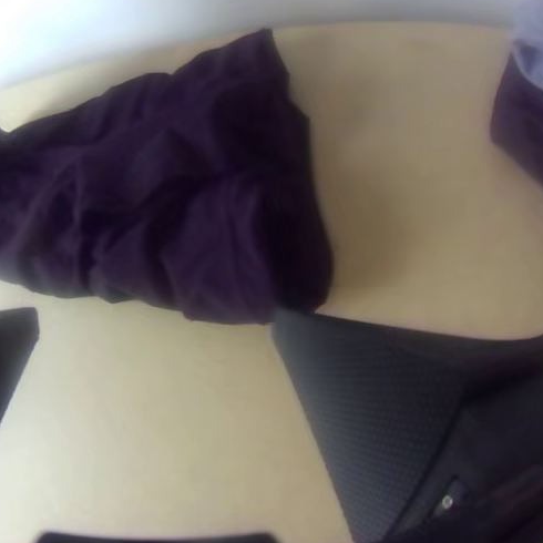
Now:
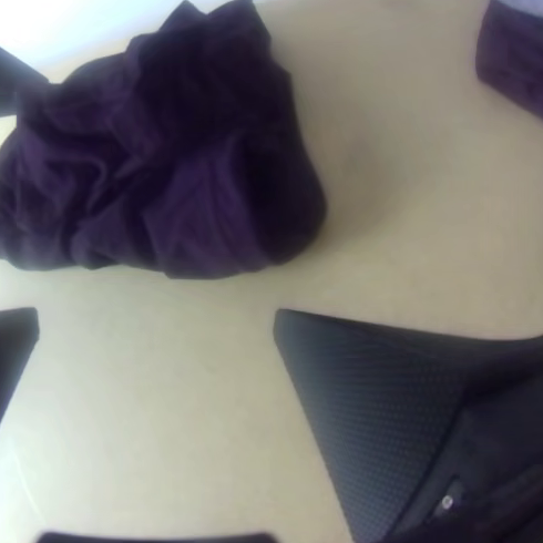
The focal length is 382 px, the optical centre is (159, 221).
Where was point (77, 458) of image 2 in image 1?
[91, 477]
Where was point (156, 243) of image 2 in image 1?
[177, 288]
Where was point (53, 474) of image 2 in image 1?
[68, 491]
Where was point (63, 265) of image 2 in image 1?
[82, 295]
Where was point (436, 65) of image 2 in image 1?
[449, 121]
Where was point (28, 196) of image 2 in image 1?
[41, 226]
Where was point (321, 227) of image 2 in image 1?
[331, 284]
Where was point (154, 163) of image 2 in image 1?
[174, 210]
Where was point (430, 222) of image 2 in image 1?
[428, 284]
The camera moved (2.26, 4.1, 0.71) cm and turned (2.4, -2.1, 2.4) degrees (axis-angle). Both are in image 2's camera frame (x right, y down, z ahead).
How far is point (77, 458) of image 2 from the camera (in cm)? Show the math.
Same point in image 1: (91, 477)
Lens distortion: too large to triangulate
Depth by eye ≈ 22.5 cm
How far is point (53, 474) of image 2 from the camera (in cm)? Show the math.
Same point in image 1: (68, 491)
Lens distortion: too large to triangulate
Depth by eye ≈ 22.5 cm
